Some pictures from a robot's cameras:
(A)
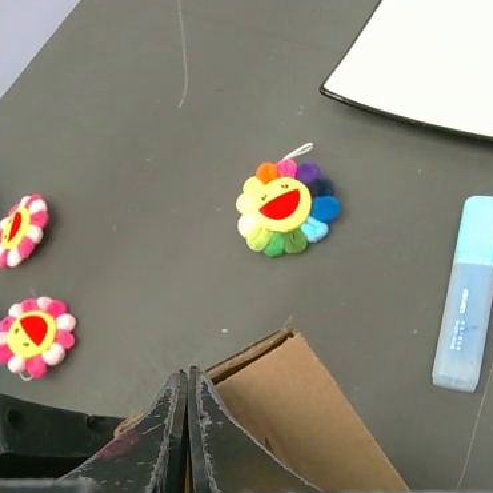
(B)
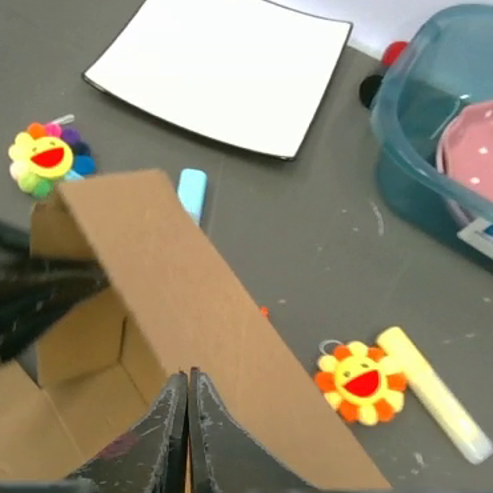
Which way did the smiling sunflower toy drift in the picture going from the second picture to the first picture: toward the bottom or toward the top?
toward the top
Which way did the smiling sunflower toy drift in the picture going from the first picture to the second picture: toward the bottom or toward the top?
toward the bottom
